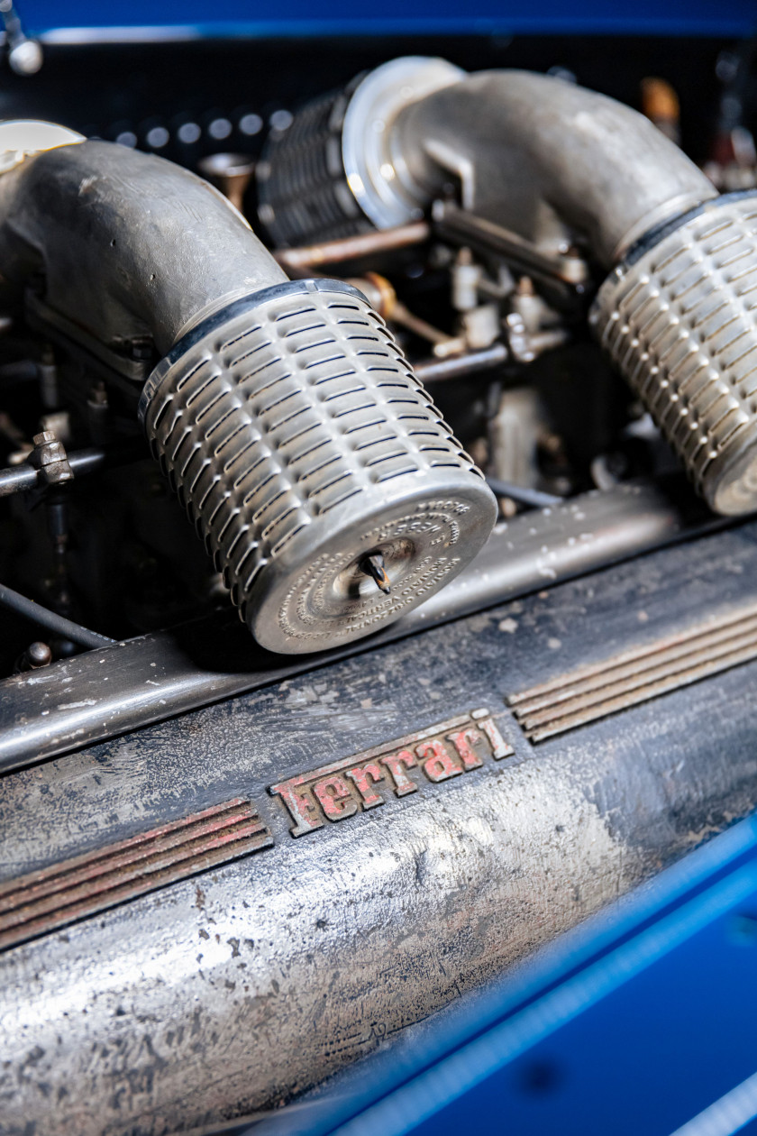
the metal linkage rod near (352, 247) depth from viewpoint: 74 centimeters
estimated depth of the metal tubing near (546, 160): 69 centimeters
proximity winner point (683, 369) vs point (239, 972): point (239, 972)
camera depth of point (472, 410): 76 centimeters
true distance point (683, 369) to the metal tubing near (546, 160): 12 centimeters
